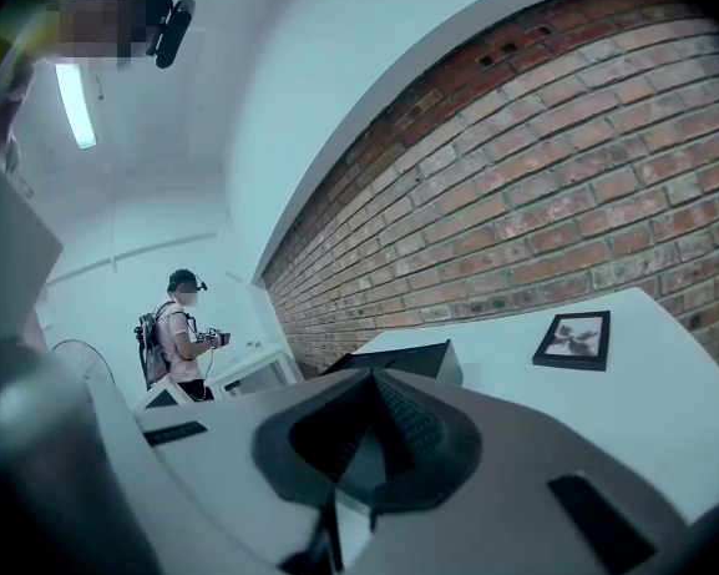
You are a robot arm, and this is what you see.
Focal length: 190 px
From where the picture was taken, the table located at (x=506, y=386) is about 21.0 cm away.
The 3D distance between the table located at (x=506, y=386) and the box located at (x=400, y=362) comes to 17.1 cm.
In camera coordinates, the box located at (x=400, y=362) has a depth of 30.4 cm.
Depth comparison of the point at (x=207, y=316) and the point at (x=328, y=228): the farther is the point at (x=207, y=316).
Straight-line distance, the point at (x=203, y=243) to the point at (x=542, y=336): 268.1 cm.
Relative to the camera, the point at (x=203, y=243) sits at a depth of 180.2 cm.
The point at (x=542, y=336) is at a depth of 25.3 cm.
The point at (x=323, y=232) and the point at (x=366, y=306) are 41.2 cm apart.
